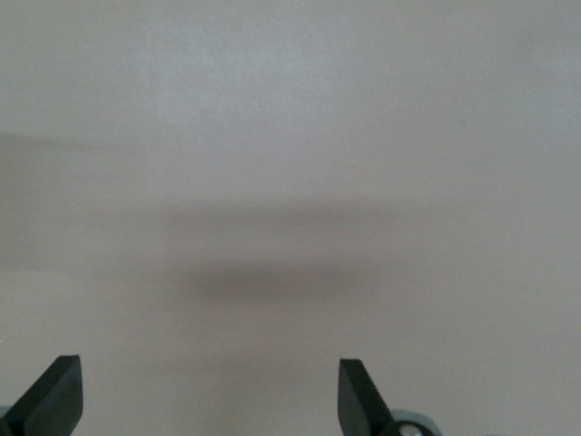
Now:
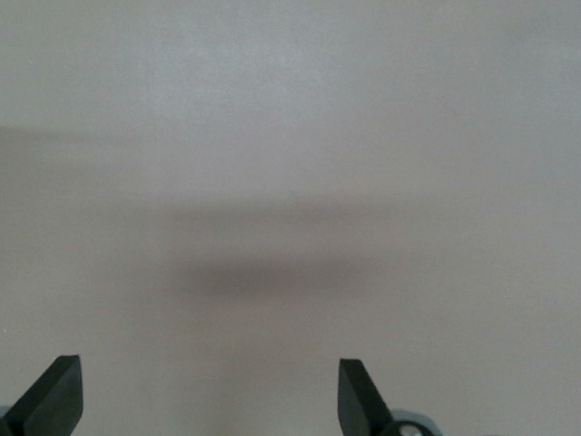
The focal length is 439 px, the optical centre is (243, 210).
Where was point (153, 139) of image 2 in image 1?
[156, 147]
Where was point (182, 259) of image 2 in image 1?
[184, 269]
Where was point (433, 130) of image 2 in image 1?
[441, 140]
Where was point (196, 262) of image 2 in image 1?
[198, 273]
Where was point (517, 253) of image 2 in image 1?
[525, 266]
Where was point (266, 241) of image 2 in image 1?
[270, 251]
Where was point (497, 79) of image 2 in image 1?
[507, 90]
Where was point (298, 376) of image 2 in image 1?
[302, 390]
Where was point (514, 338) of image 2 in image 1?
[522, 352]
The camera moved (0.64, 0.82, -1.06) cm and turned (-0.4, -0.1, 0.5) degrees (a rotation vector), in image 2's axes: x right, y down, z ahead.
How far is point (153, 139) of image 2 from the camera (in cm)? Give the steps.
Same point in image 1: (156, 147)
Lens distortion: small
With the camera's turn undone = (156, 147) rotated by (0.4, 0.1, -0.5) degrees = (156, 145)
Shift in y = 145 − 139 = 6 px, too small to triangulate
Depth ≈ 54.7 cm
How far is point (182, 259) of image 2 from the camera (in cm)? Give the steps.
Same point in image 1: (184, 269)
Lens distortion: small
With the camera's turn undone = (184, 269) rotated by (0.4, 0.1, -0.5) degrees = (185, 266)
Shift in y = 266 − 259 = 7 px, too small to triangulate
Depth ≈ 57.4 cm
